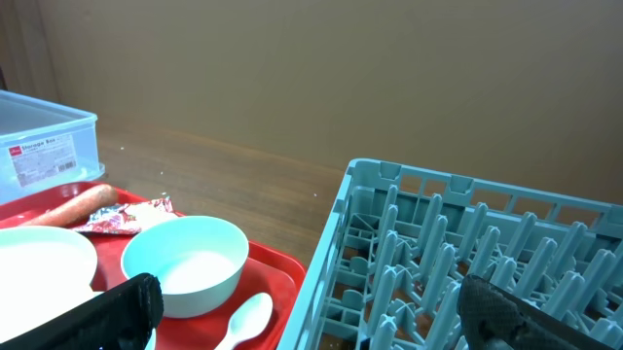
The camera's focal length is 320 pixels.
Which direction, right or left, in the camera's frame, would you tell someone to slide the gripper so it sits level with the carrot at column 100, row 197 side to side? Left
Which way should the gripper move sideways to bump into the carrot, right or left, from the camera's view? Left
Reading the camera's view from left to right, is the gripper reached after the red-and-white wrapper? Yes
If a wipe transition reveals the image starting from the right edge, is the gripper revealed before or after the red-and-white wrapper? Before
